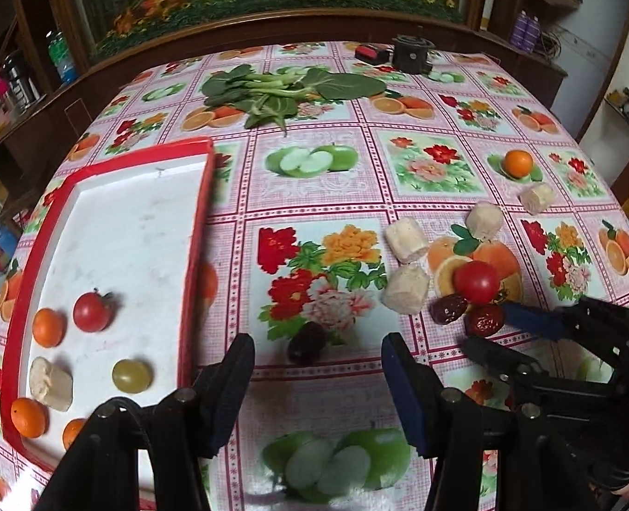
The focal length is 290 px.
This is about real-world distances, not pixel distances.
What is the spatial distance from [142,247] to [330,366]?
0.583ft

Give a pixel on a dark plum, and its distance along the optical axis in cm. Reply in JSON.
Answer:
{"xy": [305, 340], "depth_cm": 15.7}

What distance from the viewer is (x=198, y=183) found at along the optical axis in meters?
0.247

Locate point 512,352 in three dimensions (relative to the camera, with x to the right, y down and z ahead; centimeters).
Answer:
(11.1, 5.3, 12.5)

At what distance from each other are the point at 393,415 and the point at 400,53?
1.615 ft

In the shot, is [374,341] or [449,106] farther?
[449,106]

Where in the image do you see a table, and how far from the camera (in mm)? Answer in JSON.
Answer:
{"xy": [330, 206], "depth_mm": 228}

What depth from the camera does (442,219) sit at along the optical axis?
22.1 cm

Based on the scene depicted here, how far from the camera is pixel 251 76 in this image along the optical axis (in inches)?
13.08

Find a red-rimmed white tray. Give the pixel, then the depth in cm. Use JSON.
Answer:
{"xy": [197, 223], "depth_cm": 18.7}

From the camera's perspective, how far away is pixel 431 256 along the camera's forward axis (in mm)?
203

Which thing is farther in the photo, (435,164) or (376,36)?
(376,36)

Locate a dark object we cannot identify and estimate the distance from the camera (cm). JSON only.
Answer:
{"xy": [411, 53], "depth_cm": 35.9}

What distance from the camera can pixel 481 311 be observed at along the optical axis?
0.526 feet

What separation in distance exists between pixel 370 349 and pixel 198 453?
4.97 inches

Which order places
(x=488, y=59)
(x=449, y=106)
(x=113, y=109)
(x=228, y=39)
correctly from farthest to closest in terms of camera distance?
1. (x=228, y=39)
2. (x=488, y=59)
3. (x=113, y=109)
4. (x=449, y=106)

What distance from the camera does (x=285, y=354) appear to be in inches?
6.59

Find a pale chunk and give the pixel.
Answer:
(50, 384)

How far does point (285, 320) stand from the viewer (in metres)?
0.179

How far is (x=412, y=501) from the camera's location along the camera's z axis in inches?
4.45

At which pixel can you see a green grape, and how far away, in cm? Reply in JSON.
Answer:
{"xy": [132, 376], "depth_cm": 13.8}

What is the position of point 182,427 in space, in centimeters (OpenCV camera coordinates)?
(-3.6, 4.5, 6.0)

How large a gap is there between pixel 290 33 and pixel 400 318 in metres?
1.183
